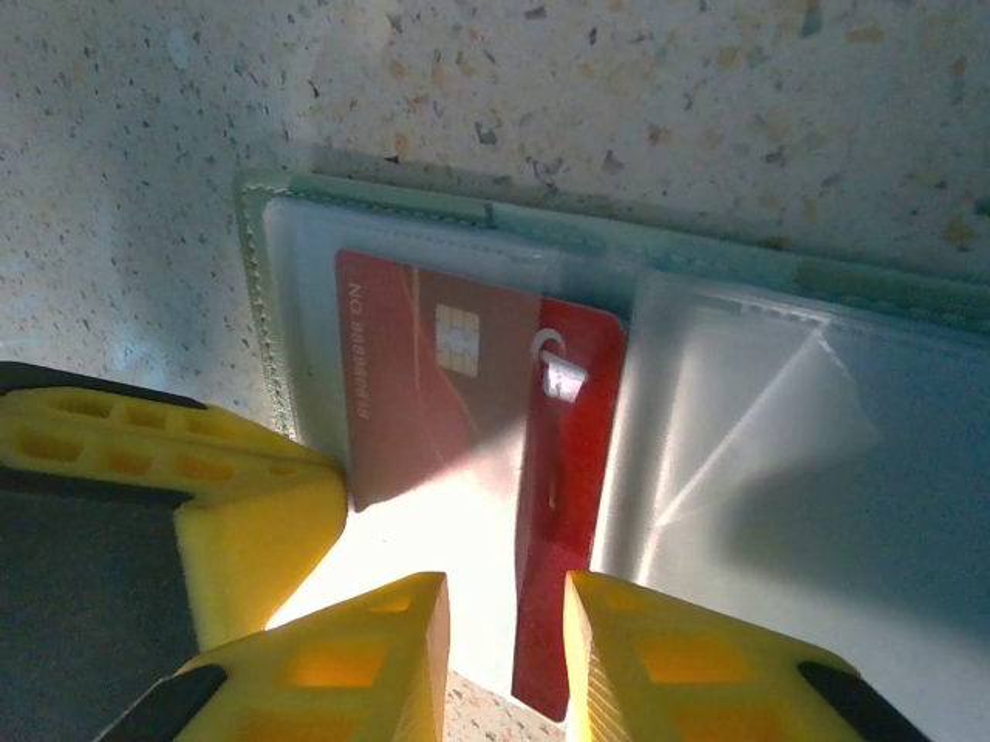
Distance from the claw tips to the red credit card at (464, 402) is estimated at 3 cm.
